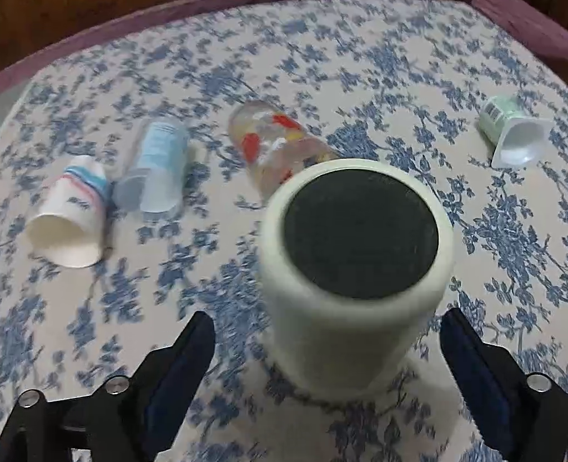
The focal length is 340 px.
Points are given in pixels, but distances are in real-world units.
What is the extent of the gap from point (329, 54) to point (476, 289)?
36.8 centimetres

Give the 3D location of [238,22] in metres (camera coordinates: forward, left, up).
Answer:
(0.527, 0.093, 0.369)

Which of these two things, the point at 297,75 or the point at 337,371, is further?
the point at 297,75

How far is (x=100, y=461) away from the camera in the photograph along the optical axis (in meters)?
0.048

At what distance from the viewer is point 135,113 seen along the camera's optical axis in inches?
15.32

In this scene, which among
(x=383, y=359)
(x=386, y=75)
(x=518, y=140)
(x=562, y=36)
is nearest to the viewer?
(x=383, y=359)

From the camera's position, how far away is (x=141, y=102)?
40.2 cm

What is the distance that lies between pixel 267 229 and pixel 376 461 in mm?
167

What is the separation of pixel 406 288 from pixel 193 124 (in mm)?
329

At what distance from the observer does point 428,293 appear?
3.84 inches

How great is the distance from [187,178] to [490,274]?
0.925 feet

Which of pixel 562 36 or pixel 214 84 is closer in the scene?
pixel 214 84

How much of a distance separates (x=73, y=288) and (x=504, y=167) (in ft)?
1.413

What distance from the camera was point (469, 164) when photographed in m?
0.298

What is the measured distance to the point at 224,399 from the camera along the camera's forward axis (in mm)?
205

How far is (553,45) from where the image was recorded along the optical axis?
2.269ft

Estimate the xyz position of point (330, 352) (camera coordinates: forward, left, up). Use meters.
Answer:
(0.114, -0.016, -0.043)

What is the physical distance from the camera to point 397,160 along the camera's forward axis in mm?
306

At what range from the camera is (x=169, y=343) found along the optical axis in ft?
0.751

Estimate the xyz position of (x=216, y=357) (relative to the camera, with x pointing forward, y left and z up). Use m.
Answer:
(0.222, 0.048, -0.086)

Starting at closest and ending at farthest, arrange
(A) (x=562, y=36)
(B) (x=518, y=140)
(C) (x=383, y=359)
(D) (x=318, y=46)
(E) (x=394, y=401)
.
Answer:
(C) (x=383, y=359) < (E) (x=394, y=401) < (B) (x=518, y=140) < (D) (x=318, y=46) < (A) (x=562, y=36)

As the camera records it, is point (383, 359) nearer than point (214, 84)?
Yes

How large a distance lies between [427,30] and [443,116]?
26.6 centimetres
